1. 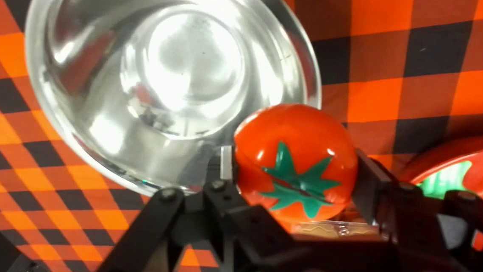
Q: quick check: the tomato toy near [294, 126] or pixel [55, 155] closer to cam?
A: tomato toy near [294, 126]
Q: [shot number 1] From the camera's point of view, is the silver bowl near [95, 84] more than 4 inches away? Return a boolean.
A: true
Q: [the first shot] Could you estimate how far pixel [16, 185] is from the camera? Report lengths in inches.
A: 16.4
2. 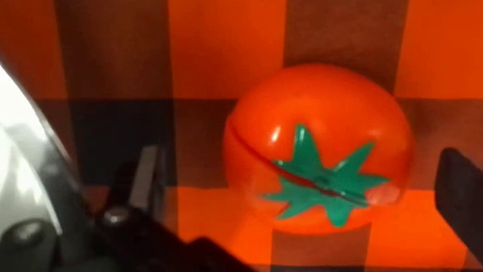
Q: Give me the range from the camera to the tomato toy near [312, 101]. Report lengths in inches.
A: 6.3
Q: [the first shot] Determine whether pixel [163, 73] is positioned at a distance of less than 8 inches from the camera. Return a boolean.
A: false
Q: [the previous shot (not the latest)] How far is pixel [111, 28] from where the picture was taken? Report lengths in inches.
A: 8.5
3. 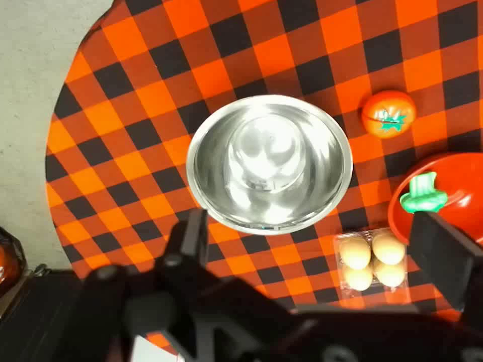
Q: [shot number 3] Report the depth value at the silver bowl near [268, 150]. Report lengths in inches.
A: 20.2
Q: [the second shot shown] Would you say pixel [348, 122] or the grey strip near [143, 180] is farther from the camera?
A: pixel [348, 122]
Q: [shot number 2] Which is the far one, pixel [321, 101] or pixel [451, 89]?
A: pixel [451, 89]
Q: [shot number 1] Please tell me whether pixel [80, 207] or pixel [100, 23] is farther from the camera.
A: pixel [80, 207]
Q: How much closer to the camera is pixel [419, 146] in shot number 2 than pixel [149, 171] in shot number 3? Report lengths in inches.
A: 14.3
